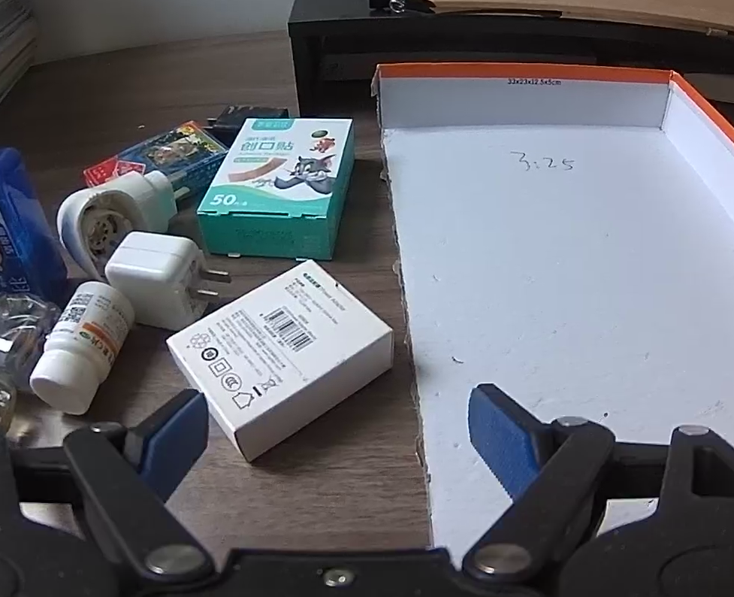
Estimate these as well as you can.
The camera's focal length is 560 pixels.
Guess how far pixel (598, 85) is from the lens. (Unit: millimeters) 359 mm.
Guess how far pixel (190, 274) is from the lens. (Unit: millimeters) 245 mm.
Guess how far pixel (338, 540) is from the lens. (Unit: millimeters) 192 mm.
